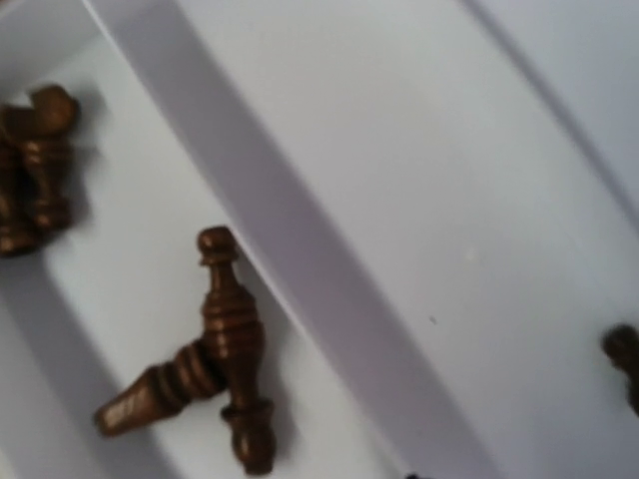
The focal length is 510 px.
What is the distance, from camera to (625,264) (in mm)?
145

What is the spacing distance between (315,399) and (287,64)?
10.2 centimetres

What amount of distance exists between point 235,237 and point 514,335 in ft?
0.279

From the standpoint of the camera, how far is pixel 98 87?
0.156 metres

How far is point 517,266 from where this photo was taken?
145 mm

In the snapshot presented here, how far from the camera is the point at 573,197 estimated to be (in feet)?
0.485

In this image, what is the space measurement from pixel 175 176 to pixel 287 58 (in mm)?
51

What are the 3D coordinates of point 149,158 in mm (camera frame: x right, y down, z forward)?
(-51, -25, 151)

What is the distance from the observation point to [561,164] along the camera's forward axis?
5.87 inches

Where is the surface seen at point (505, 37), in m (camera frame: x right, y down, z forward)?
(0.063, -0.067, 0.155)

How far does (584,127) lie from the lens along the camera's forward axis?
0.494 feet

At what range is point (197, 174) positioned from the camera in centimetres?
15.0

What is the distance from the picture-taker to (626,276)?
0.144m

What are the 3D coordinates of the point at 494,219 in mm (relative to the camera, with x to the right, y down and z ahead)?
(54, -6, 147)

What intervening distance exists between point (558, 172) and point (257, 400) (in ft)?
0.371

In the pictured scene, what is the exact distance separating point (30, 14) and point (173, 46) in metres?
0.046

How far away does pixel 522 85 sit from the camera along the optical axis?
0.153 m
